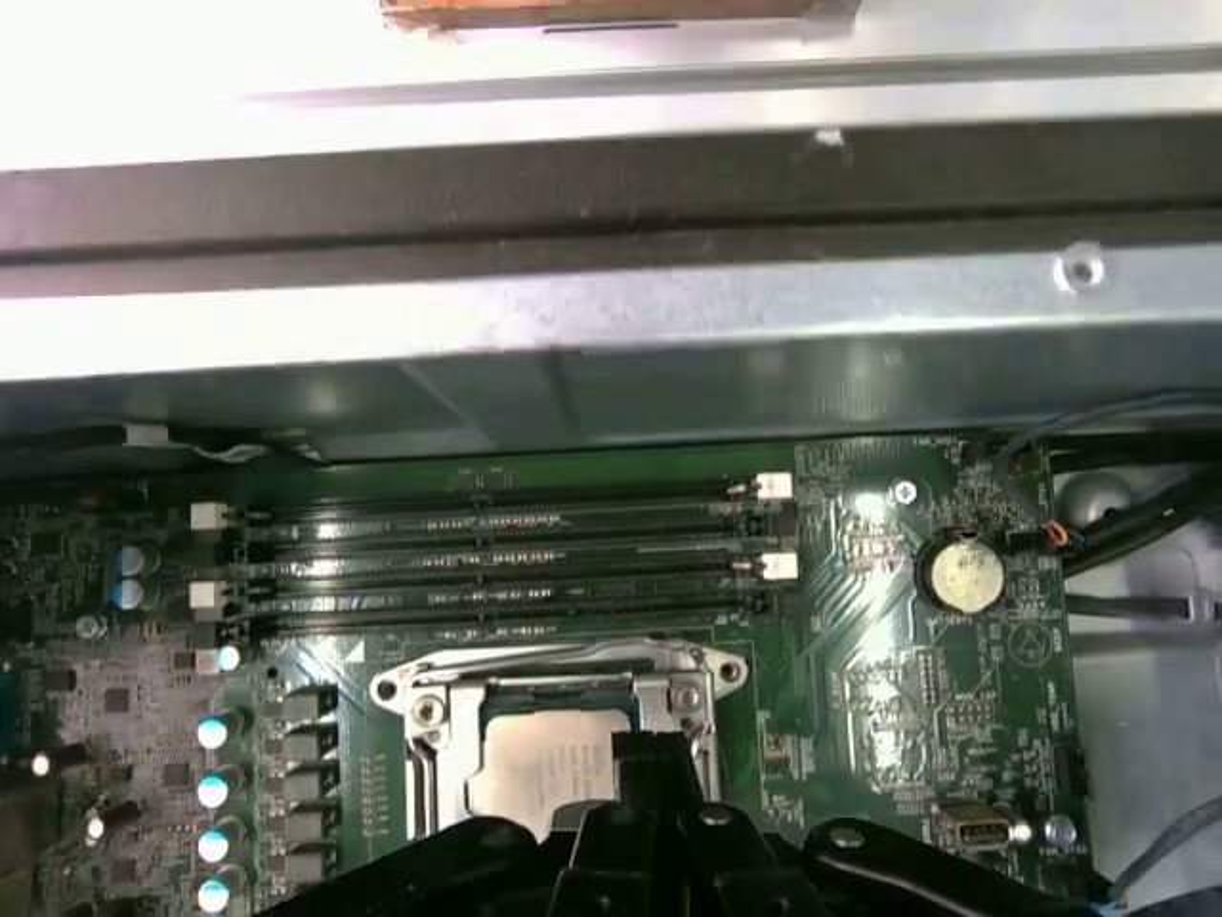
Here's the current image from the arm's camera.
<question>Say how far the cpu at (545, 774) is from the round coin battery at (959, 570). Report lengths in mm. Just the number.</question>
<answer>124</answer>
<question>What would you say the width of the round coin battery is in mm? Just the number.</question>
<answer>24</answer>
